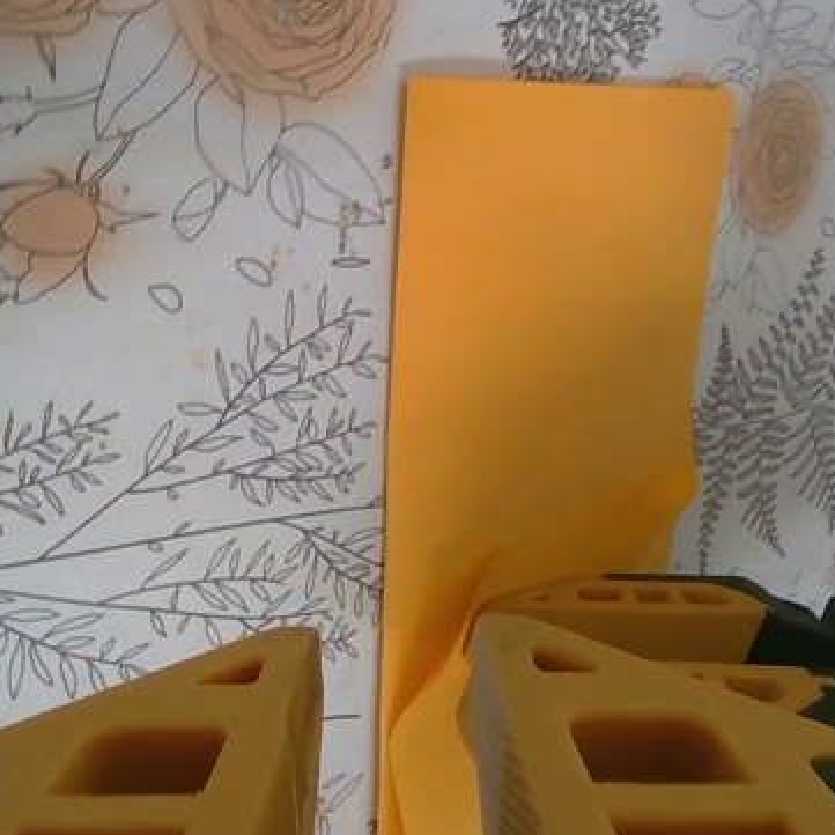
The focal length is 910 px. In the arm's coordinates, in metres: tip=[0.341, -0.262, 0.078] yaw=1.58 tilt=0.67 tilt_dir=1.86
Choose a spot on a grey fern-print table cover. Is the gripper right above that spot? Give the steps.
Grey fern-print table cover: pixel (31, 61)
Where the gripper would land: (143, 460)
Offset right in the image ≈ -0.011 m
Offset up in the image ≈ 0.062 m
Image right, in the arm's axes = (cos(yaw), sin(yaw)) = (cos(1.58), sin(1.58)) = (-0.009, 1.000)
Image up, in the arm's axes = (-sin(yaw), cos(yaw)) = (-1.000, -0.009)
Move = offset right × image right + offset up × image up = -0.011 × (-0.009, 1.000) + 0.062 × (-1.000, -0.009) = (-0.062, -0.012) m
New position = tip + move = (0.341, -0.262) + (-0.062, -0.012) = (0.279, -0.274) m
Length of the move = √((-0.062)² + (-0.012)²) = 0.063 m
Lined up (within 0.02 m)? 0.063 ≥ 0.02, so no
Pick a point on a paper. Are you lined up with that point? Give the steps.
Paper: pixel (560, 200)
Where the gripper would land: (143, 460)
Offset right in the image ≈ 0.091 m
Offset up in the image ≈ 0.033 m
Image right, in the arm's axes = (cos(yaw), sin(yaw)) = (cos(1.58), sin(1.58)) = (-0.009, 1.000)
Image up, in the arm's axes = (-sin(yaw), cos(yaw)) = (-1.000, -0.009)
Move = offset right × image right + offset up × image up = 0.091 × (-0.009, 1.000) + 0.033 × (-1.000, -0.009) = (-0.034, 0.091) m
New position = tip + move = (0.341, -0.262) + (-0.034, 0.091) = (0.307, -0.171) m
Length of the move = √((-0.034)² + 0.091²) = 0.097 m
Lined up (within 0.02 m)? 0.097 ≥ 0.02, so no
